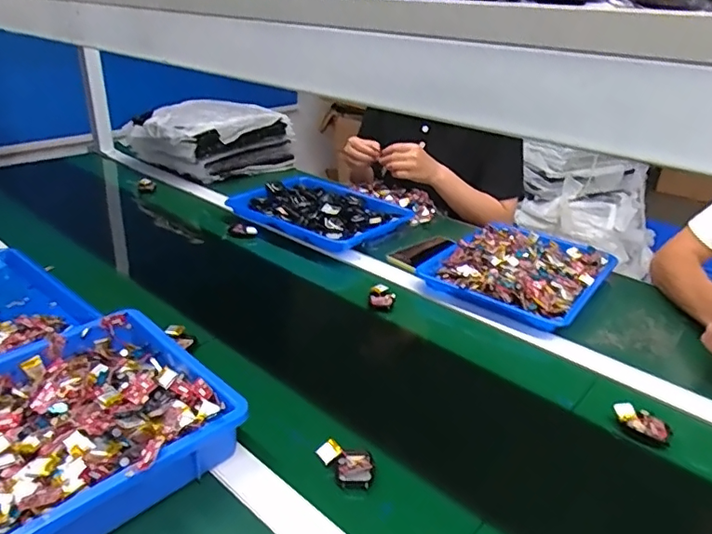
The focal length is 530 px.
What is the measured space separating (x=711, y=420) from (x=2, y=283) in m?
1.000

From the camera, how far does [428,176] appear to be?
109.4 centimetres

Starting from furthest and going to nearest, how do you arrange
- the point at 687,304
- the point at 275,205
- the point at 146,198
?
1. the point at 146,198
2. the point at 275,205
3. the point at 687,304

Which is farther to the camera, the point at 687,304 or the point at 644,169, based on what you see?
the point at 644,169

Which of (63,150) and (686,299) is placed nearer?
(686,299)

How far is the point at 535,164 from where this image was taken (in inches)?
57.95

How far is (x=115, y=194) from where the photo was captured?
1449 mm

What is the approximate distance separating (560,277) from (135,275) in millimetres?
1170

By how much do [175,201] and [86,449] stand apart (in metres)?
0.842

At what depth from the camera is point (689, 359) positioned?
0.733m

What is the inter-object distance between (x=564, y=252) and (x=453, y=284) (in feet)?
0.856

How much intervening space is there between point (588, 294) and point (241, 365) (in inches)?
20.38

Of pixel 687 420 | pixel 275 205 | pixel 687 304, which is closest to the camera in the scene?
pixel 687 420

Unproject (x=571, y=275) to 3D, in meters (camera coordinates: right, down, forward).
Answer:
(0.350, 0.014, 0.869)

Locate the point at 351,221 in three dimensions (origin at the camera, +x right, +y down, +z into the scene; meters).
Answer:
(-0.009, -0.085, 0.999)

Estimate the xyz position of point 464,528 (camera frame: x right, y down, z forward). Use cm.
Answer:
(9.7, 23.3, 47.6)

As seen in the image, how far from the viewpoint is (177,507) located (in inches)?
18.55

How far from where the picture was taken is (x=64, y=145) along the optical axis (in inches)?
74.13

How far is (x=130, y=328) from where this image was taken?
64.1 cm

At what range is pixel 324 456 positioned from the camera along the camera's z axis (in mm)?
524

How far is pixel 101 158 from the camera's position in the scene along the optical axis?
142.1 centimetres

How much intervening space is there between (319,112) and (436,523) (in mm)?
2108
